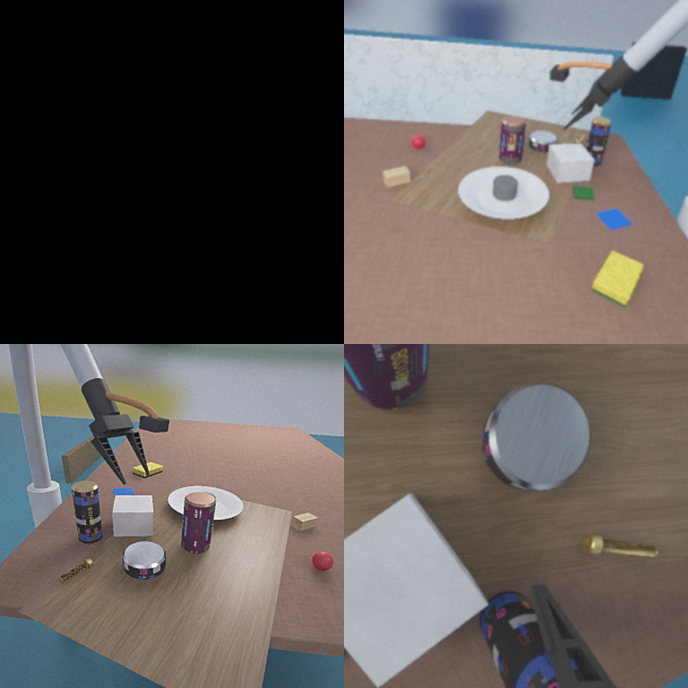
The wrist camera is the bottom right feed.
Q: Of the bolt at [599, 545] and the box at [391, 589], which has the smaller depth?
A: box
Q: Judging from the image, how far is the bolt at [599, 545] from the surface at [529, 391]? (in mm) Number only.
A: 146
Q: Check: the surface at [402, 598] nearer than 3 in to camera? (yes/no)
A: no
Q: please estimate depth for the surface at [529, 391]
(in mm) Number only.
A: 218
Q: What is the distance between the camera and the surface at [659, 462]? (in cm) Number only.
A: 30.6
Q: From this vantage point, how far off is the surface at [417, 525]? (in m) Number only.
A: 0.169
